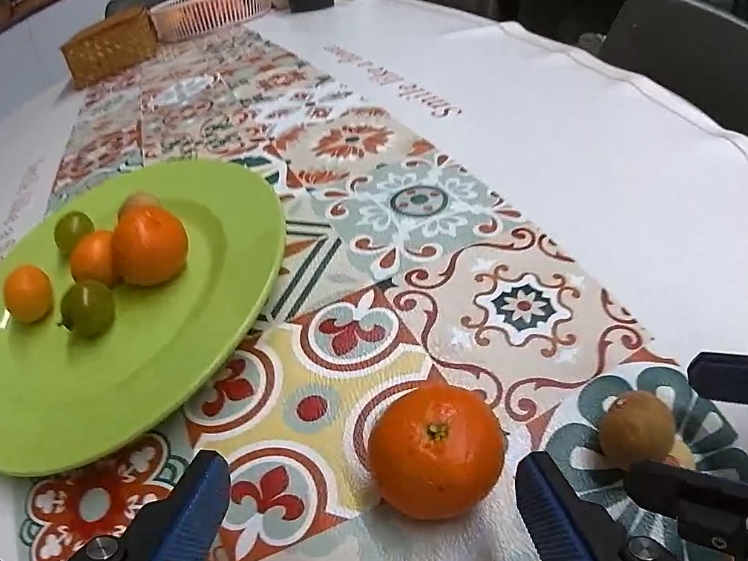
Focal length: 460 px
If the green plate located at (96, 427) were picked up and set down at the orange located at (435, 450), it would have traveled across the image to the right.
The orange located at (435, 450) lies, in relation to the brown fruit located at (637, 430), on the left side of it in the image.
